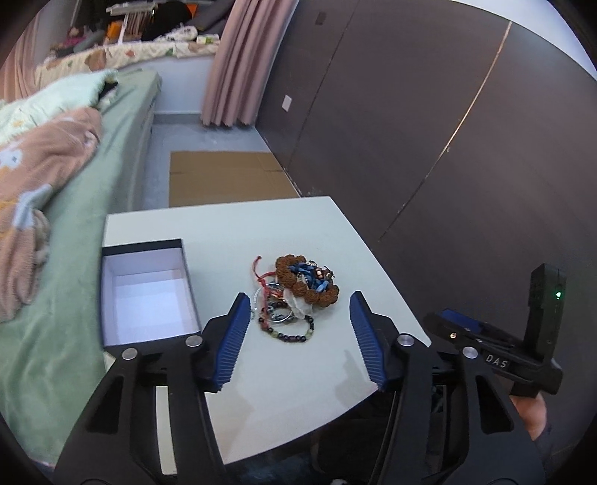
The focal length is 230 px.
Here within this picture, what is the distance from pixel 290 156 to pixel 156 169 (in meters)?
0.779

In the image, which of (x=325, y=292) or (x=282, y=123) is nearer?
(x=325, y=292)

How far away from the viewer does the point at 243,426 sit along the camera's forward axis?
172mm

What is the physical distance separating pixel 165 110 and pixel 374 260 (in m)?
1.756

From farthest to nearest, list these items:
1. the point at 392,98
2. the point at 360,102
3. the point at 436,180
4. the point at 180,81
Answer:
the point at 180,81 > the point at 360,102 > the point at 392,98 > the point at 436,180

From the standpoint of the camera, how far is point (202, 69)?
119.1cm

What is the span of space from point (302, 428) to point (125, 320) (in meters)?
0.233

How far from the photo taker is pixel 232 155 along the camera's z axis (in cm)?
134.2

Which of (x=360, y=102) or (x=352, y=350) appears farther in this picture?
(x=360, y=102)

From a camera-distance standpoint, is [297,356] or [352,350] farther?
[352,350]

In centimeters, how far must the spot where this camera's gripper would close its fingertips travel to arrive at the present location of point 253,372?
15.2

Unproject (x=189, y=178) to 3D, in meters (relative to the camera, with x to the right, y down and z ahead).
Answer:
(-0.568, -0.318, 1.073)

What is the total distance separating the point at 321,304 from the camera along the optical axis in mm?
280

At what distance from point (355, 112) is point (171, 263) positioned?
0.907 m

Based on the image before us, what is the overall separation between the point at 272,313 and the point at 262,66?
1.650 m

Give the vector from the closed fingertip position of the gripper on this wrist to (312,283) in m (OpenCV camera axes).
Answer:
(0.018, 0.023, 0.164)

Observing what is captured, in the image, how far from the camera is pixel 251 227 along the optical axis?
366mm

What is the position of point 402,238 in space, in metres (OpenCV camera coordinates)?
(0.364, -0.003, 0.742)

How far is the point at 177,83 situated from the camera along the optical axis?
1.188 meters

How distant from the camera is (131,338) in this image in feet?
0.616

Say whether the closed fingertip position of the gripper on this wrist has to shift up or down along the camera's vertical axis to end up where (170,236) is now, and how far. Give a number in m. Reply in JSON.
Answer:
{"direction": "up", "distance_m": 0.039}

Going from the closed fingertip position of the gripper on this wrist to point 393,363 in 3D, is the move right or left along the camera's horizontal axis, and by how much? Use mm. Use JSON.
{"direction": "right", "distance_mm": 34}

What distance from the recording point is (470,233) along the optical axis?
52.6 centimetres

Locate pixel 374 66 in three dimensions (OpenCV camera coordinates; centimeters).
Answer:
(31.1, -70.1, 70.0)

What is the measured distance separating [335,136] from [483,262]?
31.37 inches

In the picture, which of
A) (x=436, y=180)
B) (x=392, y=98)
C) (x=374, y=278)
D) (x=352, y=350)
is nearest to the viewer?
(x=352, y=350)

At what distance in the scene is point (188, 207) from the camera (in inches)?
13.60
